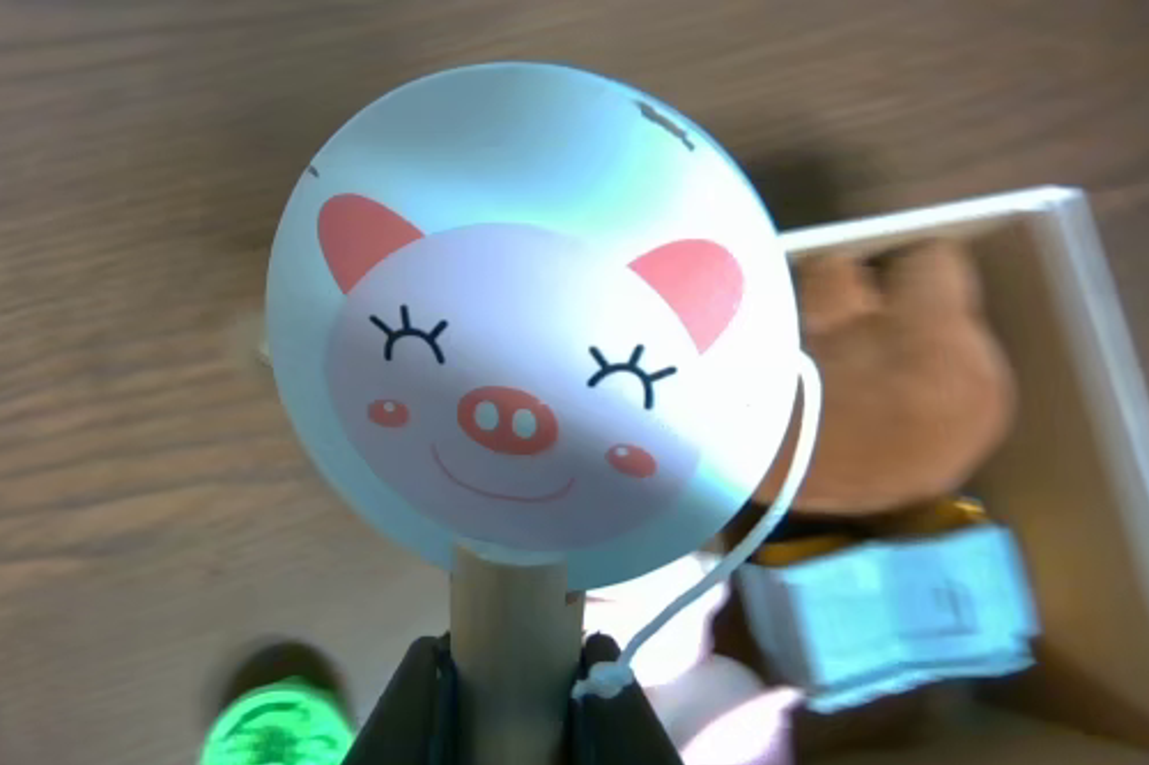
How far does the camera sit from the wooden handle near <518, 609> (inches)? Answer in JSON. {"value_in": 3.1}
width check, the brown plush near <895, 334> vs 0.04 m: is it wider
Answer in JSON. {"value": true}
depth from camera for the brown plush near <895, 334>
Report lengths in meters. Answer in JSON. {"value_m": 0.237}
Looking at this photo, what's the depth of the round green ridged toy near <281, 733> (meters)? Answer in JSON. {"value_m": 0.257}
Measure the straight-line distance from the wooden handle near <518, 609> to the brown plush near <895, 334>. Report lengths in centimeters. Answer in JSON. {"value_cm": 20.6}
